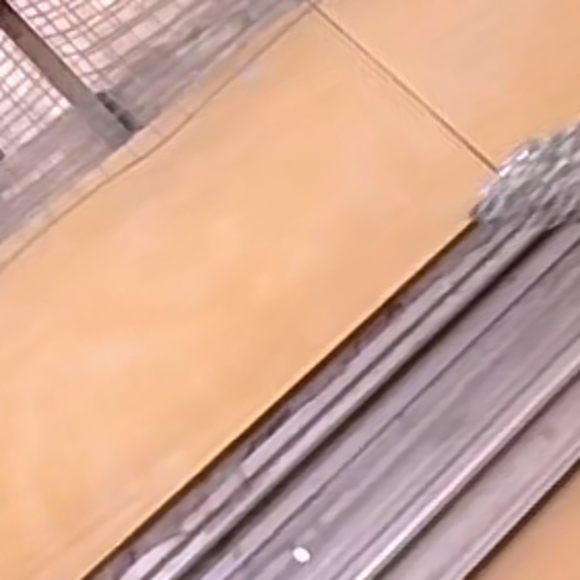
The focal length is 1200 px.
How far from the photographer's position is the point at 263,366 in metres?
0.445

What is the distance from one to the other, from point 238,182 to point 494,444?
0.443ft

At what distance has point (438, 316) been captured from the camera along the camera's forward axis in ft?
1.504

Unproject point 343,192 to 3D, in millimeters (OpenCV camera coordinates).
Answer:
(21, -38, 462)

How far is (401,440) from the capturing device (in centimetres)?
44.7

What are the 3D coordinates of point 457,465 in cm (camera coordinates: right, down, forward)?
(6.0, 6.3, 44.3)

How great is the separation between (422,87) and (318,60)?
0.043 m

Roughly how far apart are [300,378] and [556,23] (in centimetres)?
18.2

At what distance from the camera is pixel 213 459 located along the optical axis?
437mm

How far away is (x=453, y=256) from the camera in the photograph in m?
0.464

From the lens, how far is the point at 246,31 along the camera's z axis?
513 millimetres

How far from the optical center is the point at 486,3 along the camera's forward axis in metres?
0.489

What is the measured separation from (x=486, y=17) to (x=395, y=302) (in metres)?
0.127

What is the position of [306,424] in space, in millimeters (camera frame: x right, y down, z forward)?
(6, 49, 447)

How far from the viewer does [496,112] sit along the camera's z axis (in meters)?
0.477

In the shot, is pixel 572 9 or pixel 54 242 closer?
pixel 54 242

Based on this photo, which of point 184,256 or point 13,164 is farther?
point 13,164

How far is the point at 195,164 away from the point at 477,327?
0.124m

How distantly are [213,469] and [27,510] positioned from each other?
0.219 ft

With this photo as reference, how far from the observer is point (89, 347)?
441 millimetres

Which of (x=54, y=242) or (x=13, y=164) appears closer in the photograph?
(x=54, y=242)
